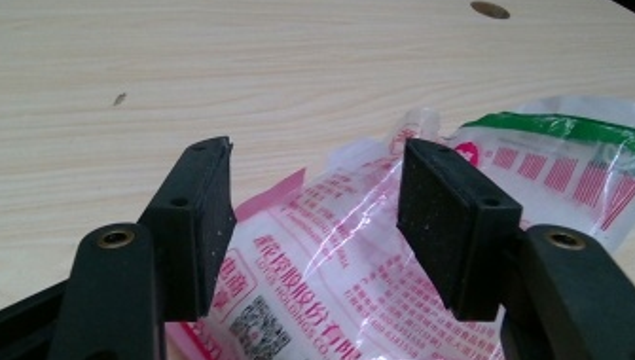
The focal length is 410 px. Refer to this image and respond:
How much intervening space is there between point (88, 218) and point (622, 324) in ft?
0.753

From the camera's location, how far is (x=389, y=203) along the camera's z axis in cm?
18.5

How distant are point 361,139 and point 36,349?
10.38 inches

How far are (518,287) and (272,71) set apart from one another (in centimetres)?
30.2

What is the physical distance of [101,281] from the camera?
2.36 inches

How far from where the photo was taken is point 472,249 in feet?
0.267

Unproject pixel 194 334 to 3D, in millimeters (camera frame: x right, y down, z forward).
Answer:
(-50, 63, 166)

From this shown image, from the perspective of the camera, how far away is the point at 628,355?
53 millimetres

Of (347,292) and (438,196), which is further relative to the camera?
(347,292)

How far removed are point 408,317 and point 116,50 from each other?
0.304 metres

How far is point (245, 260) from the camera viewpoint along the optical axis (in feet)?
0.547

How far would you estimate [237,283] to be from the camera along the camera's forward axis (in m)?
0.163

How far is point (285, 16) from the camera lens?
41.8cm

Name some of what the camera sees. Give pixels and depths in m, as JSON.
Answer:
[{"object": "pink plastic bag", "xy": [334, 275], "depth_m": 0.164}]

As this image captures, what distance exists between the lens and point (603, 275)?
0.217ft

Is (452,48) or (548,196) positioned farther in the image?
(452,48)

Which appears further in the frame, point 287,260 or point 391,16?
point 391,16

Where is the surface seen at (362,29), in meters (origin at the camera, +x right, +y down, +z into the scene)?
(0.047, -0.157, 0.429)
